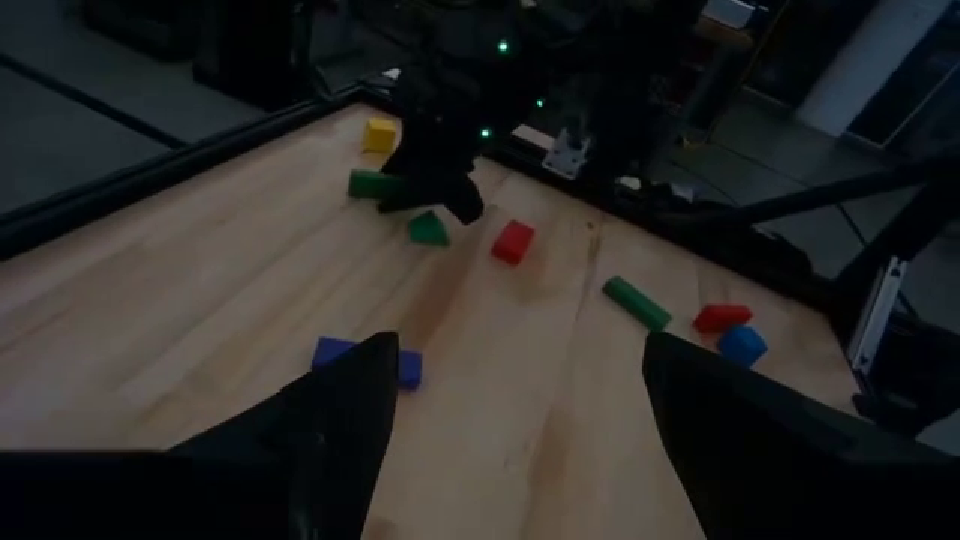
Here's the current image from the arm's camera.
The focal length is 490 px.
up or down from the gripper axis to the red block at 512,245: down
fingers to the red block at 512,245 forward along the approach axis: 0.40 m
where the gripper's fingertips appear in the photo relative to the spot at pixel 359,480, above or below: above
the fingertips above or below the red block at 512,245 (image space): below
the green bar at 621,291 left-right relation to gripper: right
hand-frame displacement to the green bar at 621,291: right: 0.14 m, down: 0.14 m and forward: 0.39 m
